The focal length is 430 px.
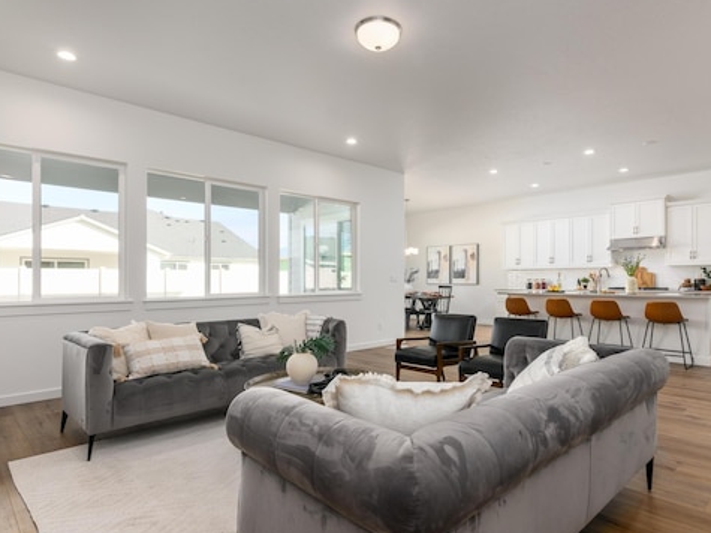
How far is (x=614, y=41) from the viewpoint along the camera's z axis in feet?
10.3

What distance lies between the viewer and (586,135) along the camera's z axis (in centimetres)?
524

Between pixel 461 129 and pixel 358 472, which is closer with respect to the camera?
pixel 358 472

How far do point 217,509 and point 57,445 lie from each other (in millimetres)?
1628

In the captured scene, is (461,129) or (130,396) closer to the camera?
(130,396)

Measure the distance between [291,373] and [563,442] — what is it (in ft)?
5.76

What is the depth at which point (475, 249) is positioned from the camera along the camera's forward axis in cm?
1022

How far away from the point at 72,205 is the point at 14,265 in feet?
2.45

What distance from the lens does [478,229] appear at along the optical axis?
1024cm

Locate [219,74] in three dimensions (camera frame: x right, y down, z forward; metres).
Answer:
(-1.17, -1.68, 3.94)

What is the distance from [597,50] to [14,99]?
16.4 feet

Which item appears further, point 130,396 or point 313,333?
point 313,333

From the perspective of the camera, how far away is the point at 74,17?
3165 millimetres

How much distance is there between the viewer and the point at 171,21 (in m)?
3.17

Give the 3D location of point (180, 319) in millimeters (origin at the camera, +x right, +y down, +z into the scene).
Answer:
(-1932, 599, 5018)

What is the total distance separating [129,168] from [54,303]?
1.51 meters

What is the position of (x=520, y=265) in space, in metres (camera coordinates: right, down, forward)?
(3.58, -0.01, 9.12)

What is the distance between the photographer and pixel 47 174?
14.6 feet

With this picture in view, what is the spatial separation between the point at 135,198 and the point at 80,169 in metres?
0.55

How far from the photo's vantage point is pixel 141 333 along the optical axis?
11.3 feet

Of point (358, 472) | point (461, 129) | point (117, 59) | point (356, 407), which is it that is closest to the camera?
point (358, 472)

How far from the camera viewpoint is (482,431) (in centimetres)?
111

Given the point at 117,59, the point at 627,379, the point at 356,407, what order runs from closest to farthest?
the point at 356,407
the point at 627,379
the point at 117,59
